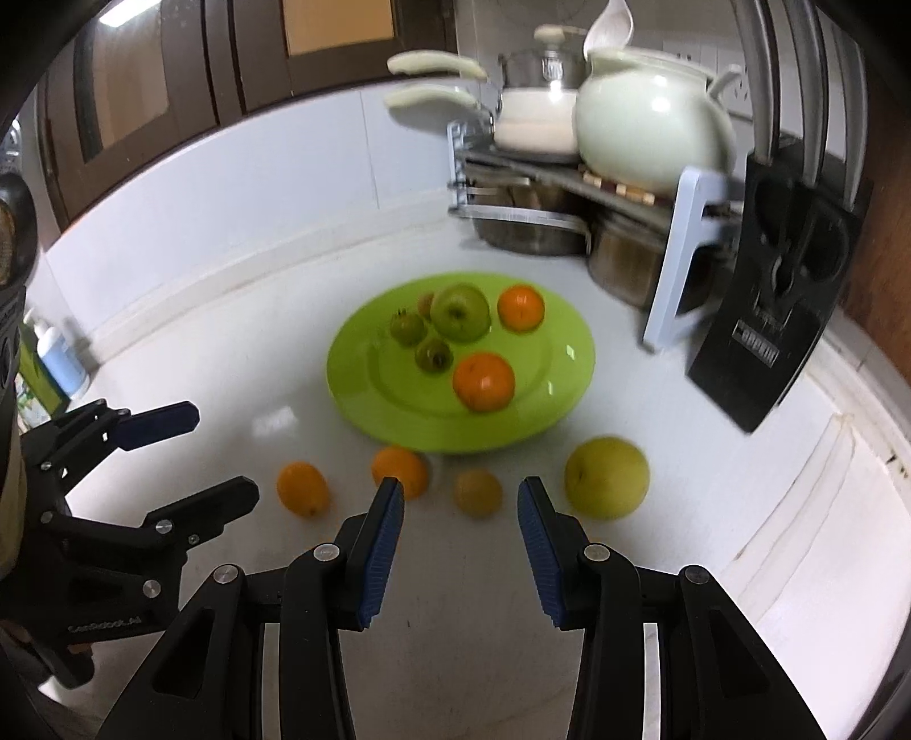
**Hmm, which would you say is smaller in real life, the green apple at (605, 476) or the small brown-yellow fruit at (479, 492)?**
small brown-yellow fruit

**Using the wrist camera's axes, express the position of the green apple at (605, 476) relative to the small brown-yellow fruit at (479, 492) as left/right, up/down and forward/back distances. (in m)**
0.065 right, 0.012 up, 0.022 back

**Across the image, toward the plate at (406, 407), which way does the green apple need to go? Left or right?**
left

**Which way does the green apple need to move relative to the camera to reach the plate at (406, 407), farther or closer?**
farther

